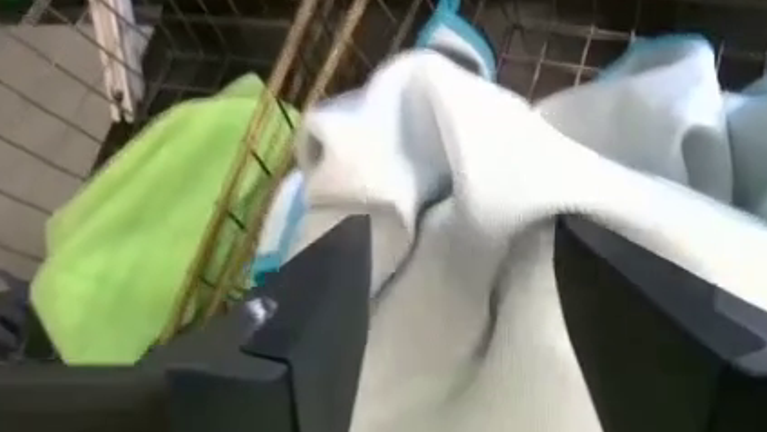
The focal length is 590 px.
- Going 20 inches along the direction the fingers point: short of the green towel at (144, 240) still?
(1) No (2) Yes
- (1) No
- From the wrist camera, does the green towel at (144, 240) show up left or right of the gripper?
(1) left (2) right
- (1) left
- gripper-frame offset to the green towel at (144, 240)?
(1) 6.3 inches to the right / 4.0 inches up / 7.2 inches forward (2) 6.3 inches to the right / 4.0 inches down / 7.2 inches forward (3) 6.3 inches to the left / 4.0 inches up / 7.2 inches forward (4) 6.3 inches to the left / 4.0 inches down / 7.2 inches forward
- (4) 6.3 inches to the left / 4.0 inches down / 7.2 inches forward
